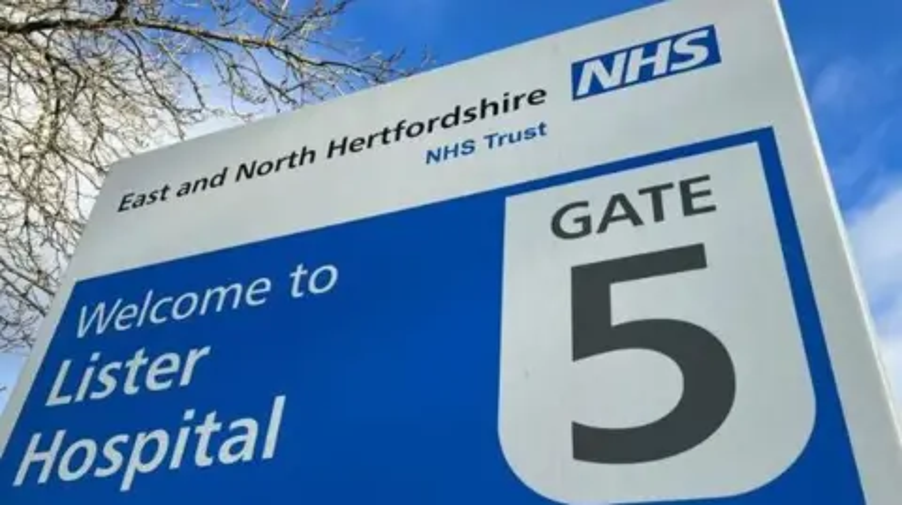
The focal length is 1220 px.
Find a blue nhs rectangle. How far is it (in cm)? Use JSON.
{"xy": [645, 62], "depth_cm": 250.7}
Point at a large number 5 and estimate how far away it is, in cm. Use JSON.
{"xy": [658, 338], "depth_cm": 207.7}
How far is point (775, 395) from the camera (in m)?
1.94
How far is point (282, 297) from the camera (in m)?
2.49
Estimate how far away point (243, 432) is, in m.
2.27
